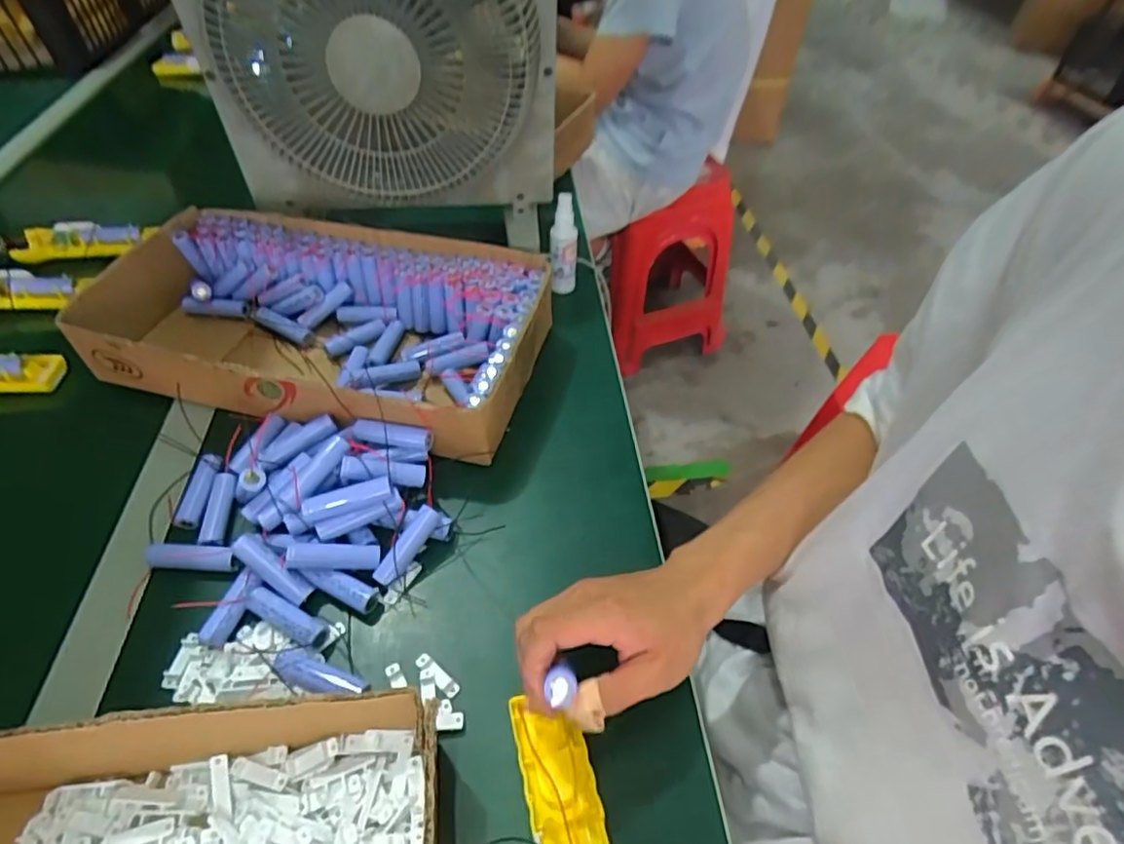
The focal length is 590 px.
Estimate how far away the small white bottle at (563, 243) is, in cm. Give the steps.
Opposite edges: (564, 192), (563, 295)
True size ≈ 11.7 cm
Size in the image = √((564 - 563)² + (295 - 192)²) = 103 px
Distance from the camera = focal length × true size / size in the image = 590 × 11.7 / 103 = 67.0 cm
